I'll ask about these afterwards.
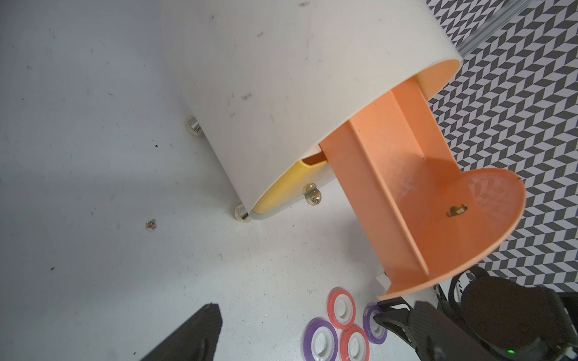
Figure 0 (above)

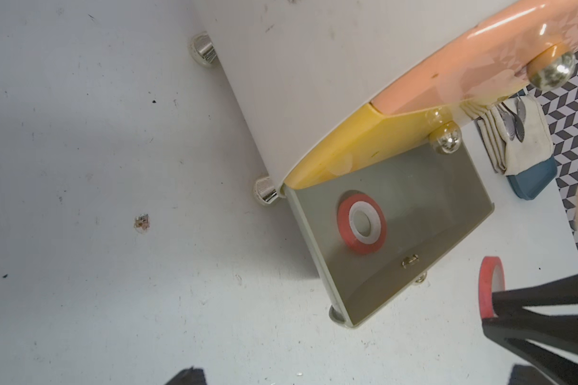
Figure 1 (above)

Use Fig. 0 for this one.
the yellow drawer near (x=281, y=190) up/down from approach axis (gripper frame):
Up 0.6 in
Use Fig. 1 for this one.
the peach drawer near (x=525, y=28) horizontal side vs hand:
Right
